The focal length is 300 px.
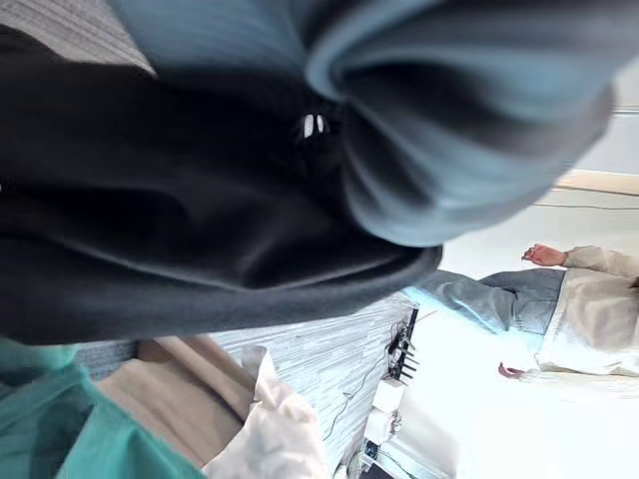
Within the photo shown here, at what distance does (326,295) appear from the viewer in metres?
0.090

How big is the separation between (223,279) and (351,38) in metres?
0.063

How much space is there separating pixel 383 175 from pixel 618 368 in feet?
4.579

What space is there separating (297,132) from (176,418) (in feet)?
1.672

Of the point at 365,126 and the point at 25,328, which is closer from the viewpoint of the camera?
the point at 365,126

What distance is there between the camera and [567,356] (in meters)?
1.026

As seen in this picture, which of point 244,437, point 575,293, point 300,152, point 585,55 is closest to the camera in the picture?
point 585,55

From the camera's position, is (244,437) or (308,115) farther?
(244,437)

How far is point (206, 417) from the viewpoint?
18.16 inches

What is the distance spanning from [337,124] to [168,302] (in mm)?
69

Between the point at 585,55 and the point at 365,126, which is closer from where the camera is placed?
the point at 585,55

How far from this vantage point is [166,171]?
0.078 metres

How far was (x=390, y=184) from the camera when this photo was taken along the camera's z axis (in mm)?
69

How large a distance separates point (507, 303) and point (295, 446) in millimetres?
1009

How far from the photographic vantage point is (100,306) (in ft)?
0.280

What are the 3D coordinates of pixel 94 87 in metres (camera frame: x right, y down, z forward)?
(-0.060, -0.042, 0.078)

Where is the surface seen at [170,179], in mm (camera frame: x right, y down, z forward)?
(-41, -19, 79)

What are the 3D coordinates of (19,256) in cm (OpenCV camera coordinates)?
(-8.3, 0.2, 8.1)

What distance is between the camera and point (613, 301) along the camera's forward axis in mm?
973

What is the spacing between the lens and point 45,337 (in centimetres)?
8.6

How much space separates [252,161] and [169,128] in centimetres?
2.2

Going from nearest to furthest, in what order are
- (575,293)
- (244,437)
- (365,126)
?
(365,126)
(244,437)
(575,293)

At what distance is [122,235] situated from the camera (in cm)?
8.1
